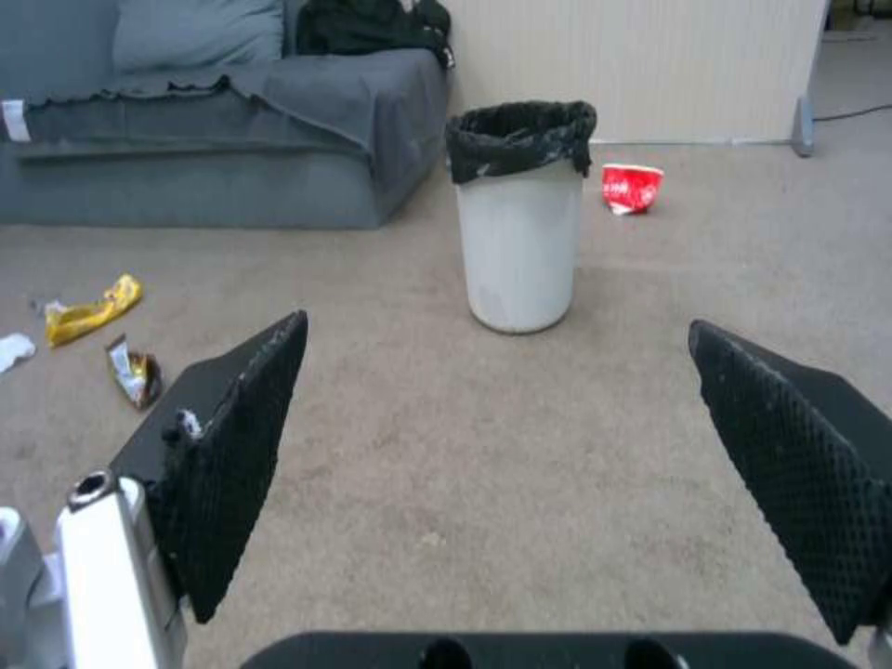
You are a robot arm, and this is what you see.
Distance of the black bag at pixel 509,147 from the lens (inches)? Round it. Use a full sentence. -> In this image, the depth of the black bag at pixel 509,147 is roughly 26in.
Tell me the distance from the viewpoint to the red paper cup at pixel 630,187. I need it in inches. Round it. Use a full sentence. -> From the viewpoint of this photo, the red paper cup at pixel 630,187 is 45in away.
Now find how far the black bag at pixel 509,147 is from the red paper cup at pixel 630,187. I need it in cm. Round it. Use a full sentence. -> The real-world distance between the red paper cup at pixel 630,187 and the black bag at pixel 509,147 is approximately 63cm.
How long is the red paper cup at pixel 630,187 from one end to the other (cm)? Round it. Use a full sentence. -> The estimated length of the red paper cup at pixel 630,187 is 13cm.
